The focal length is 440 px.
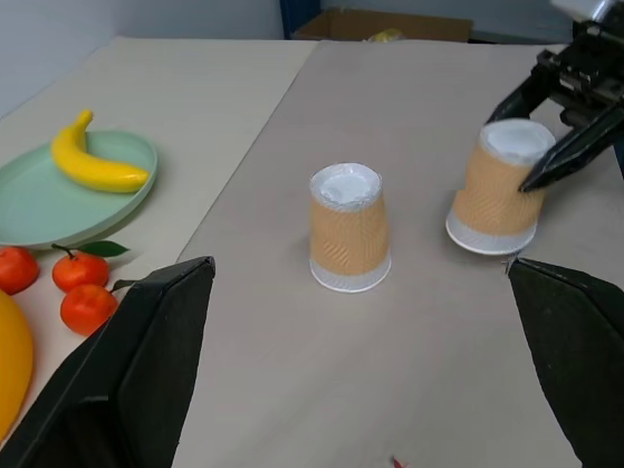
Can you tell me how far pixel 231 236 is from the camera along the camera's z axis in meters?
0.414

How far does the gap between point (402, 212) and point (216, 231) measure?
6.96 inches

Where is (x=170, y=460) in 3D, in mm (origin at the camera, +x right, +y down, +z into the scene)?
(-25, 40, 76)

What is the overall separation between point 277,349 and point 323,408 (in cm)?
5.7

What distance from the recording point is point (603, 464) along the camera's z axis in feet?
0.223

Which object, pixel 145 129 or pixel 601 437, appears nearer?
pixel 601 437

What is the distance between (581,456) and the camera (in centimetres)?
7.3

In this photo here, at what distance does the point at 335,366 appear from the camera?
0.306m

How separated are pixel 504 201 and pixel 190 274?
281mm

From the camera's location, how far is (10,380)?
301mm

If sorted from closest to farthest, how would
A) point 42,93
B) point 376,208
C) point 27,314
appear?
point 376,208, point 27,314, point 42,93

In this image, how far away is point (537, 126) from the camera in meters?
0.309

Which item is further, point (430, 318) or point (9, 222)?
point (9, 222)

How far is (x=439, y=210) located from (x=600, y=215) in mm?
140

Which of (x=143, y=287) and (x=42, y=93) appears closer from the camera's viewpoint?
(x=143, y=287)

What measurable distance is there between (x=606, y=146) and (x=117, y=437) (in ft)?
1.046

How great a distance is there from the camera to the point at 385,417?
275 millimetres

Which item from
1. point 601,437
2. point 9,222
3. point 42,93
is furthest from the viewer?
point 42,93

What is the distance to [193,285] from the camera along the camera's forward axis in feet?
0.293

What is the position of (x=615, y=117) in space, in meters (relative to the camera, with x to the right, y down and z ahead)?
(0.192, -0.074, 0.273)

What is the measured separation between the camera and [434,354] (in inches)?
11.92

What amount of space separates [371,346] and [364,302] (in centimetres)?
4.0

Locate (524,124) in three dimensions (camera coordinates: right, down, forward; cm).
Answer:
(15.3, -7.9, 31.5)
